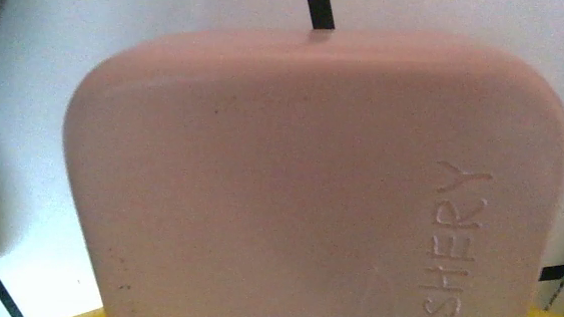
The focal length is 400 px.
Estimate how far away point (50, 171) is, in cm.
9.0
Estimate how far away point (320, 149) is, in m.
0.048
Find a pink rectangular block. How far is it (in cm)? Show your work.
Position in the image: (318, 229)
Edge pixels: (79, 219), (552, 219)
Size in pixels = 552 - 79 = 473 px
Actual size: about 6.3 cm
Distance from the camera = focal length * actual size / size in pixels = 400 * 6.3 / 473 = 5.3 cm
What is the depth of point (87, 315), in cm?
8.0
